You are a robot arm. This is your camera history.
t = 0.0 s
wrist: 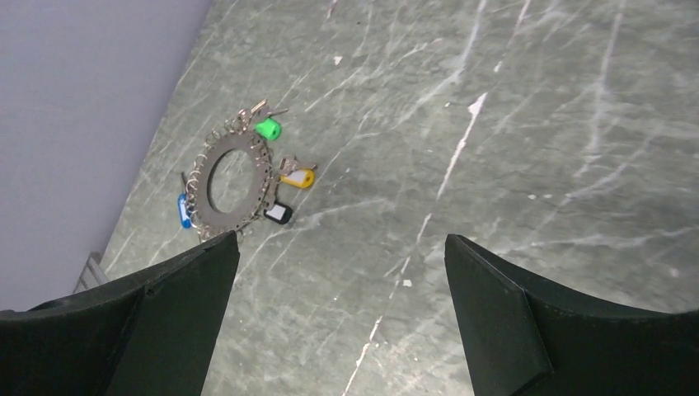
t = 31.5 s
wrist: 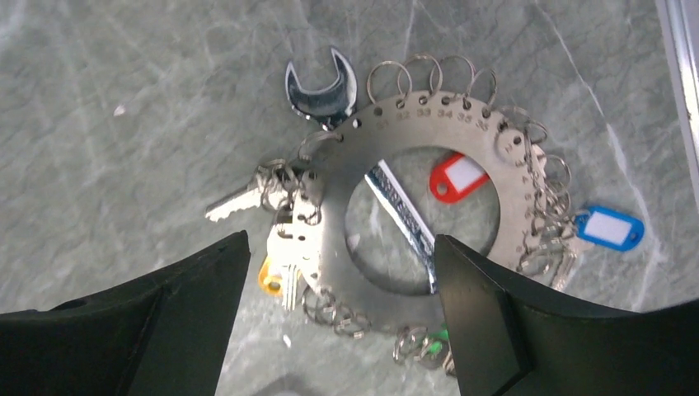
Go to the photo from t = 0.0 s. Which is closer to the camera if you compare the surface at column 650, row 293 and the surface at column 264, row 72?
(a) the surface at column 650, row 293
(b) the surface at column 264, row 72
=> (a) the surface at column 650, row 293
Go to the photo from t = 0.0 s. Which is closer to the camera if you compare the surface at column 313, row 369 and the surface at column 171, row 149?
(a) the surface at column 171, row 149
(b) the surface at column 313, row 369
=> (b) the surface at column 313, row 369
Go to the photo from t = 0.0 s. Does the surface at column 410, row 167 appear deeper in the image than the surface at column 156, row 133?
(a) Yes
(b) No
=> (b) No
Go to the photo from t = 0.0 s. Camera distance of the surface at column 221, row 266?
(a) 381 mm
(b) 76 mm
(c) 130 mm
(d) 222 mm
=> (c) 130 mm
